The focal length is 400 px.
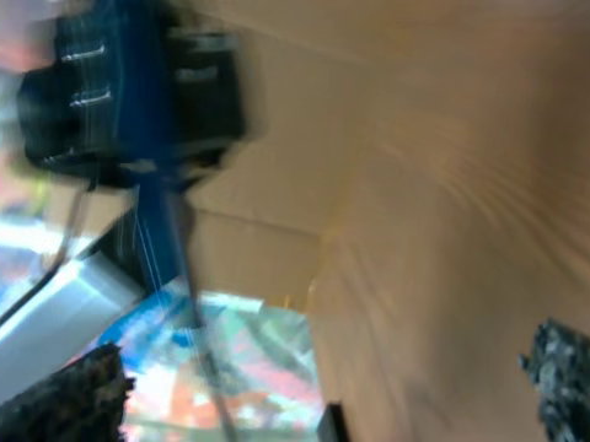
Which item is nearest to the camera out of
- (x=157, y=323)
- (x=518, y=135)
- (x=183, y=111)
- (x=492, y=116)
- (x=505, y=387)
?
(x=183, y=111)

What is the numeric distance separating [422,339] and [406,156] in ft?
0.92

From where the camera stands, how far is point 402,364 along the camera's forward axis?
48.7 centimetres

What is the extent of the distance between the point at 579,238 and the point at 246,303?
82.4 cm

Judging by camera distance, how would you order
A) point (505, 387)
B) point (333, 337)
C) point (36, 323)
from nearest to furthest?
point (36, 323), point (505, 387), point (333, 337)

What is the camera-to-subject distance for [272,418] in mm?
1162

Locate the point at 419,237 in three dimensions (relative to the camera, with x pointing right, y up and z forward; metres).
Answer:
(0.163, -0.022, 0.513)

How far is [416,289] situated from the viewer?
0.49 metres

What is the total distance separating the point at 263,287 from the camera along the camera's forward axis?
3.246 feet

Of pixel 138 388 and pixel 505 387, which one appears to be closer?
pixel 505 387

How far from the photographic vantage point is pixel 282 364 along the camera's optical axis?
1091mm

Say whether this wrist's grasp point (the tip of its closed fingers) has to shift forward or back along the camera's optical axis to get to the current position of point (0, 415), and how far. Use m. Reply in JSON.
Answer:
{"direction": "back", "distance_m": 0.027}

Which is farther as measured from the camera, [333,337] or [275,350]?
[275,350]

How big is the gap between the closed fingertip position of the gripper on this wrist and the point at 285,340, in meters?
1.01

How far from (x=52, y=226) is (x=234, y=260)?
398 millimetres

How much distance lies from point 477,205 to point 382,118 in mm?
386

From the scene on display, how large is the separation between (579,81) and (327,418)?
1.852ft

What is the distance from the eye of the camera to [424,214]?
0.51m

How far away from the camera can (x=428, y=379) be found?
1.396 feet

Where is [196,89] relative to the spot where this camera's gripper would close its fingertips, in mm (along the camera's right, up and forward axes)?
(-52, 99, 101)

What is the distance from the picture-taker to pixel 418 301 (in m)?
0.48

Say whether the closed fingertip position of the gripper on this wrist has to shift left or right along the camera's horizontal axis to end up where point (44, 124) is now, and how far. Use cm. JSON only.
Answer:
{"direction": "left", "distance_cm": 12.4}

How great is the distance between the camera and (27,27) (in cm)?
74.2

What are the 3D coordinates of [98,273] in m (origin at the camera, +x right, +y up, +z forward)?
(-0.137, -0.037, 0.286)

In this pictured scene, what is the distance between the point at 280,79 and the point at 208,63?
63.0 cm

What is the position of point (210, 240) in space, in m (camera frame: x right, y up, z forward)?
(-0.192, -0.044, 0.927)
